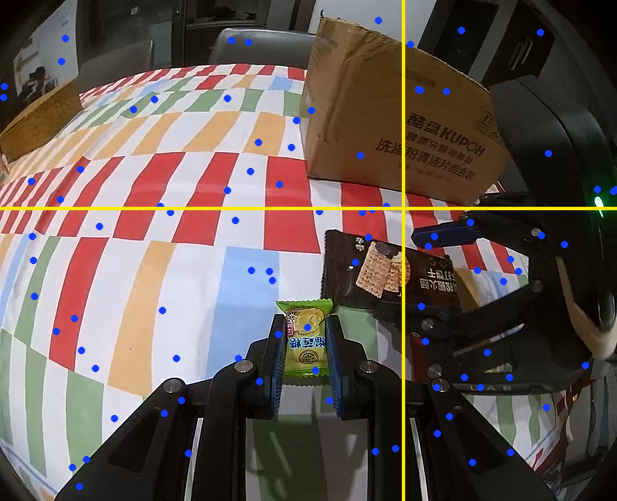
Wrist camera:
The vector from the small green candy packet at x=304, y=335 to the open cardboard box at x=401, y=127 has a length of 18 cm.
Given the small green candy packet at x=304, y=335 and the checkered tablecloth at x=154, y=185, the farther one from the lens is the checkered tablecloth.
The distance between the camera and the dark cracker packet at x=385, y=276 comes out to 16 cm.
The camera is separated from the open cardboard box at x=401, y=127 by 17 cm.
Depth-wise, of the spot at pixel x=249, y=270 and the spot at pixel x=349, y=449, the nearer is the spot at pixel x=349, y=449.
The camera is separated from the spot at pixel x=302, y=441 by 11 cm.
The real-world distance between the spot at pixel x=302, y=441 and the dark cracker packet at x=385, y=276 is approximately 12 cm.
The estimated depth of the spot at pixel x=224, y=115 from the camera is 26 cm.
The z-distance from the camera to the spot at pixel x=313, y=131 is 20 cm.
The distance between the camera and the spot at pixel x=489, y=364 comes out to 7 cm.
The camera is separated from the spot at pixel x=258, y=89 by 33 cm.
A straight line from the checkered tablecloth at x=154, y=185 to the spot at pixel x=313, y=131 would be 16 cm long.
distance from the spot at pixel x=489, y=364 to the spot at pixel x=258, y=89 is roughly 46 cm
